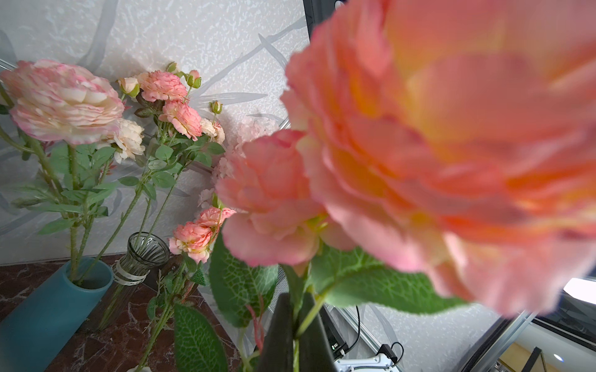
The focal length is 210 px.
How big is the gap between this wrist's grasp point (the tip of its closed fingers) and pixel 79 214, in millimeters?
305

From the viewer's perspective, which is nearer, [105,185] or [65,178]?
[65,178]

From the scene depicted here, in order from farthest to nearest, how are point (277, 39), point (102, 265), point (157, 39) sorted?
point (277, 39) > point (157, 39) > point (102, 265)

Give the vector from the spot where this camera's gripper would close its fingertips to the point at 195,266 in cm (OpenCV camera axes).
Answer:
(-15.9, 7.0, 23.4)

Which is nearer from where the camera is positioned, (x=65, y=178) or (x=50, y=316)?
(x=65, y=178)

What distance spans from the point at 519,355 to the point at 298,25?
3.759 feet

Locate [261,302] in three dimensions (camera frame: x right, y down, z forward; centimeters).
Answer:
(-1.6, 5.0, 9.5)

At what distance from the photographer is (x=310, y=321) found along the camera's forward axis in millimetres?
73

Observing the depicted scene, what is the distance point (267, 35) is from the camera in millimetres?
609

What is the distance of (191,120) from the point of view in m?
0.40

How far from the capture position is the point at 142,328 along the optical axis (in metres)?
0.58

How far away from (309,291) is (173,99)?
437 millimetres

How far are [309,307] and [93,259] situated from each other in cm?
48.5

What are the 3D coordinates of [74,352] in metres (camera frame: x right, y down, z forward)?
(-0.470, 0.332, 0.438)

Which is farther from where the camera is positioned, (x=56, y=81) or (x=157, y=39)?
(x=157, y=39)

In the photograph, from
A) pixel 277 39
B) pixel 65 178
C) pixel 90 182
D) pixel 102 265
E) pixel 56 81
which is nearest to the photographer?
pixel 56 81

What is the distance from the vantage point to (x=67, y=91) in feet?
0.56

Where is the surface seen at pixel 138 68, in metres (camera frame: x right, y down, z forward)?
(-0.329, -0.227, 0.433)

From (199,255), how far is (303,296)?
0.30 meters

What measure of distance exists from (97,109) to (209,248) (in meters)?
0.23

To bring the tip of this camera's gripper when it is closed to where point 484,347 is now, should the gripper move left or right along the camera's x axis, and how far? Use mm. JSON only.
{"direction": "right", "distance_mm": 582}

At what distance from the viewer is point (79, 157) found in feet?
0.75

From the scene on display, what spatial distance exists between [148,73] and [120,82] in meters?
0.06

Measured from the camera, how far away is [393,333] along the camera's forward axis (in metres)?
0.72

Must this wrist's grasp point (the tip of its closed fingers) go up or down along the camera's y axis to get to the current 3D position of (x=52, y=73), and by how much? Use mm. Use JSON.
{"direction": "up", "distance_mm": 138}

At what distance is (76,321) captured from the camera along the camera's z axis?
344 millimetres

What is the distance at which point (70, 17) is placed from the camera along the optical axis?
0.33m
